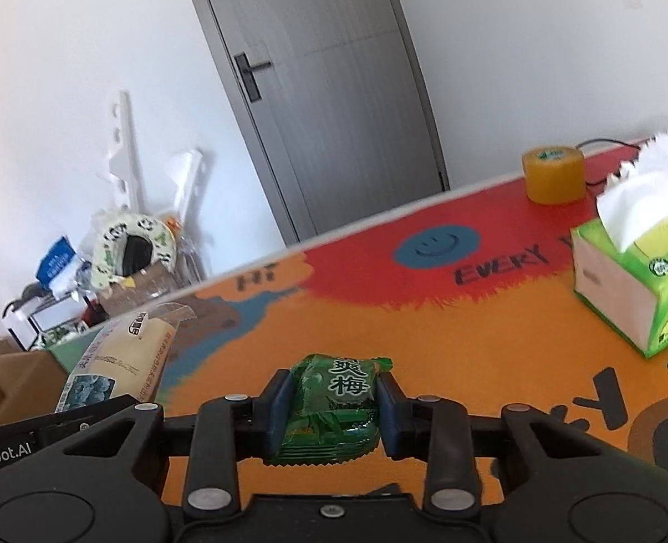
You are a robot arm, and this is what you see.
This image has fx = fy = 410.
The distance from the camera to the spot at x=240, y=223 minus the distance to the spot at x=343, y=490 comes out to 173.4 centimetres.
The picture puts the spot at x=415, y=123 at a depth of 188.2 centimetres.
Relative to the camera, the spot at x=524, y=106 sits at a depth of 106.5 centimetres.
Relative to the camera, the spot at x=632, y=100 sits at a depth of 62.9 centimetres.
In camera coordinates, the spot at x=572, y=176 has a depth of 41.4 centimetres.
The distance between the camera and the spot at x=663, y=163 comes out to 22.0 centimetres.
